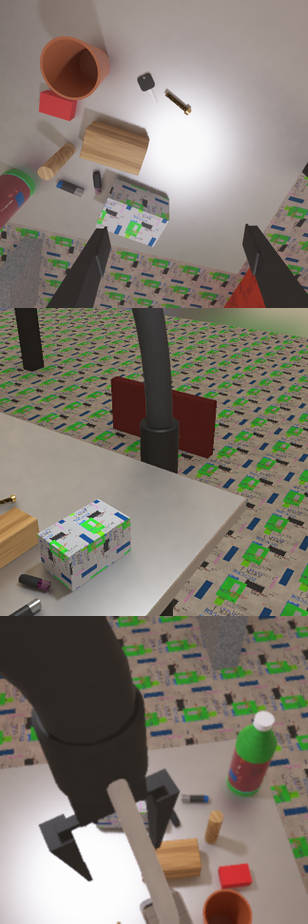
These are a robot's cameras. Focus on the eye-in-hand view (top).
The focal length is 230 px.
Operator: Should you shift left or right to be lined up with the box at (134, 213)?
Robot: left
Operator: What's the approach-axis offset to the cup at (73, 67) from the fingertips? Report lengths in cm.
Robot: roughly 26.0 cm
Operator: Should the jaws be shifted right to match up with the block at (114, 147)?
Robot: no
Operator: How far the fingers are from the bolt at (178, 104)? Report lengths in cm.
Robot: roughly 27.2 cm
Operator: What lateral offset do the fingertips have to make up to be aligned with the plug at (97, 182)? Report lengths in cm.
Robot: left: 13.6 cm
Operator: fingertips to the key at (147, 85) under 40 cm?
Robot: yes
